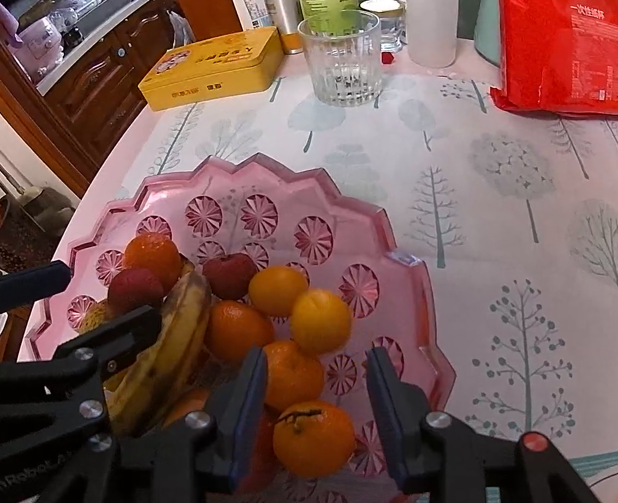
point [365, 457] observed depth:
5.4 in
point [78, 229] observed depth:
12.9 in
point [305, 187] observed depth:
7.8 in
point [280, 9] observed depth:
14.0 in
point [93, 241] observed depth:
8.7 in
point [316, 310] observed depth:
6.6 in
